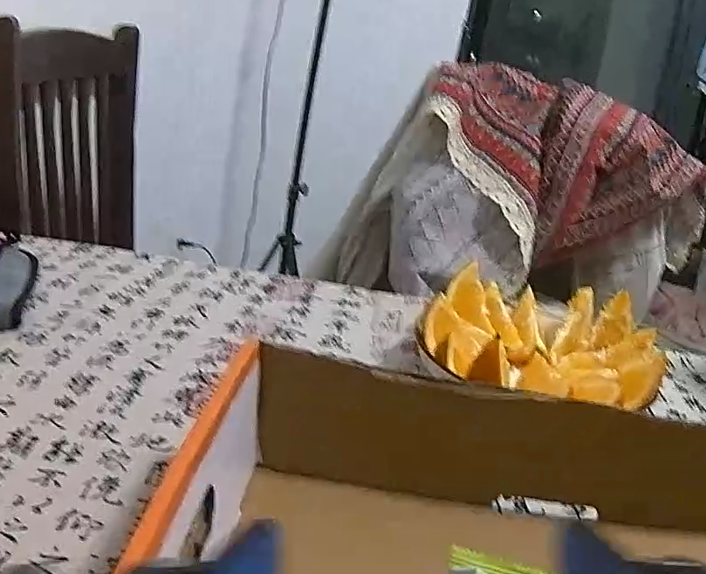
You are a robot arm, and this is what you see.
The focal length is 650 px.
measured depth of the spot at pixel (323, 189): 1744 mm
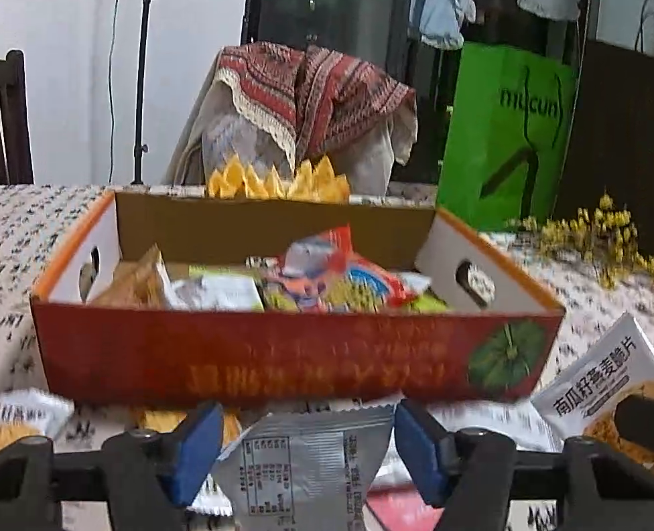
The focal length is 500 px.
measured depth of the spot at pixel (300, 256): 392 mm
